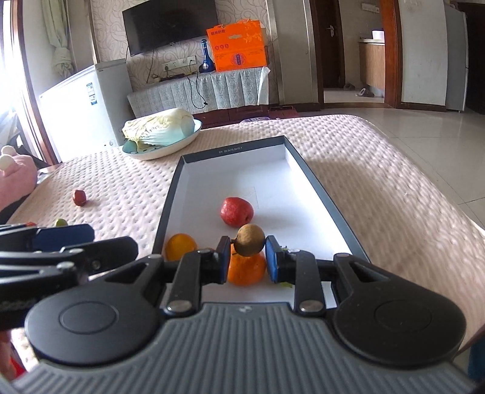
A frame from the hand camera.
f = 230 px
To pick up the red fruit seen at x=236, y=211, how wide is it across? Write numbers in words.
Four centimetres
